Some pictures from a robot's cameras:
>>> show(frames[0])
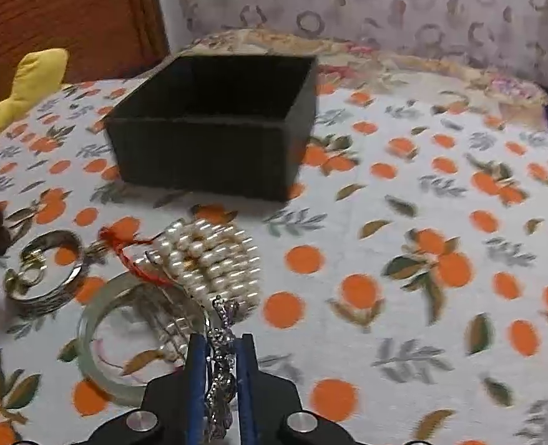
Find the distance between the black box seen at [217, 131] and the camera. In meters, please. 0.222 m
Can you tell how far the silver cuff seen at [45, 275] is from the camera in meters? 0.213 m
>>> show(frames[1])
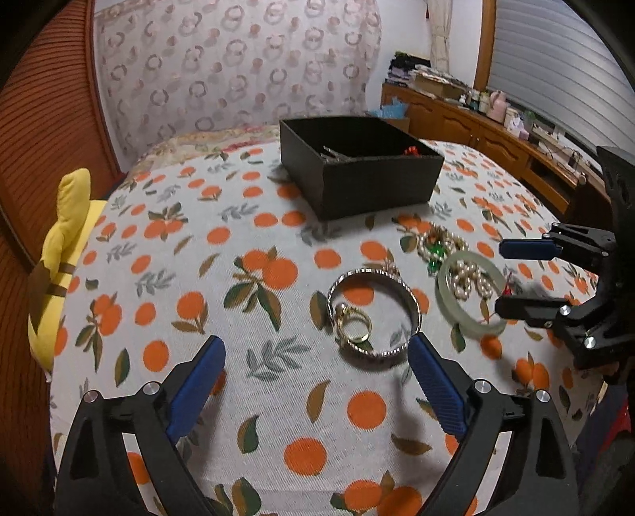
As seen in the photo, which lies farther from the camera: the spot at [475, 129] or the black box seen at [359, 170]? the spot at [475, 129]
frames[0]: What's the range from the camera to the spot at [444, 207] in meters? 0.244 m
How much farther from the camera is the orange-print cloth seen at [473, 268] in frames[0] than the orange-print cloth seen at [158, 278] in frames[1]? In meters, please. 0.044 m
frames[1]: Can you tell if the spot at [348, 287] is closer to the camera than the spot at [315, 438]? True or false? false
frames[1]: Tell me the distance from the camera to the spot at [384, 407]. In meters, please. 0.112 m
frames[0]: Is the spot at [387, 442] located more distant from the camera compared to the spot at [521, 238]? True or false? false
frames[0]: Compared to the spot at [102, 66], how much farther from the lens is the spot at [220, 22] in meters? 1.010 m
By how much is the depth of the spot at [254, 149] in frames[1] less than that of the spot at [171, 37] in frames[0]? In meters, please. 1.832 m
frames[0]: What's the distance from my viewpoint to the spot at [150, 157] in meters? 0.250 m
